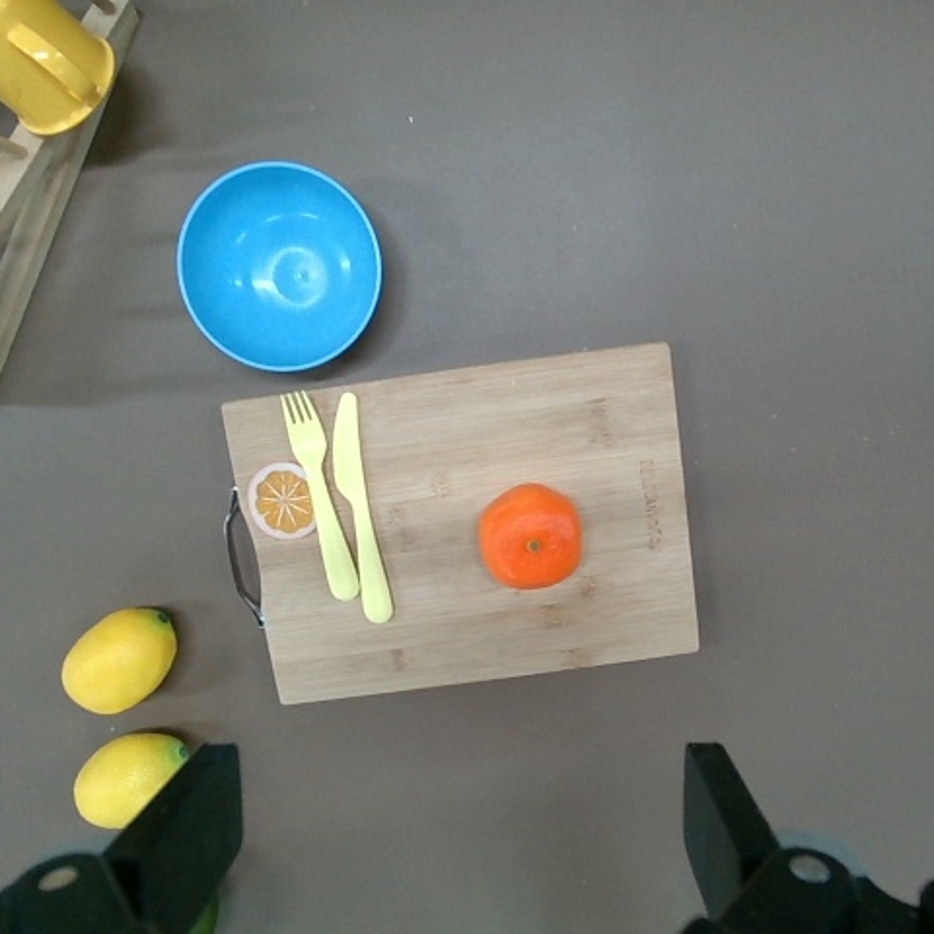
Query: Gripper pointing at the orange @ (530, 536) with under 5 cm of offset from its axis? True or false?
Result: True
Query: how far do I still have to push forward to be even with the orange @ (530, 536)
(Unit: cm) Round it.
Result: 34 cm
